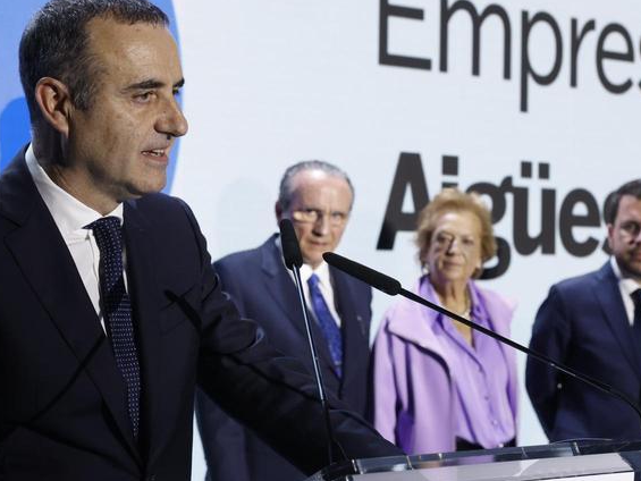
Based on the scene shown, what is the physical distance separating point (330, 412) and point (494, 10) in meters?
2.58

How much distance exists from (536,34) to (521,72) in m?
0.15

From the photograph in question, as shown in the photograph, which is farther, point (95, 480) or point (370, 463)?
point (95, 480)

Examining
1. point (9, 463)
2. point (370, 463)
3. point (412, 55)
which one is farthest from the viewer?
point (412, 55)

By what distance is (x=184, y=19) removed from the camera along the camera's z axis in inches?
146

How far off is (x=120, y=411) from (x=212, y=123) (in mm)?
1946

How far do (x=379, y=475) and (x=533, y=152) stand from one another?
9.74ft

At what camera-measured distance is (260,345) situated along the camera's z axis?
2.14 meters

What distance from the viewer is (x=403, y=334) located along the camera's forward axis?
12.5 ft

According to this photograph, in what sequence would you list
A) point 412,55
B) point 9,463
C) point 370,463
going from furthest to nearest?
point 412,55, point 9,463, point 370,463

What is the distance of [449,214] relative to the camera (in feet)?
13.0

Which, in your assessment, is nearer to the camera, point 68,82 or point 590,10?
point 68,82

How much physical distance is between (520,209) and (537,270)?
0.74 feet

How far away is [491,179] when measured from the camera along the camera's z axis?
429 centimetres

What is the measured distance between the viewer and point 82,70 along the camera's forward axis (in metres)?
1.98

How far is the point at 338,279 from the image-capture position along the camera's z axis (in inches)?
146

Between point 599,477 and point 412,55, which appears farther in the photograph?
point 412,55

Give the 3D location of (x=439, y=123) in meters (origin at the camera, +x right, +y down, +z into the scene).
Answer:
(0.39, -0.39, 4.19)

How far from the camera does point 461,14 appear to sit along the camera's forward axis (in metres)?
4.23

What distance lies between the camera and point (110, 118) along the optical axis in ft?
6.52

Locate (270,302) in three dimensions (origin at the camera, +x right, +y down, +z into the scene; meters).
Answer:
(-0.14, 0.17, 3.58)

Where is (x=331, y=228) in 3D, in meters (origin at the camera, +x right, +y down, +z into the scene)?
(0.03, -0.03, 3.66)

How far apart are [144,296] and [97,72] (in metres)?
0.35
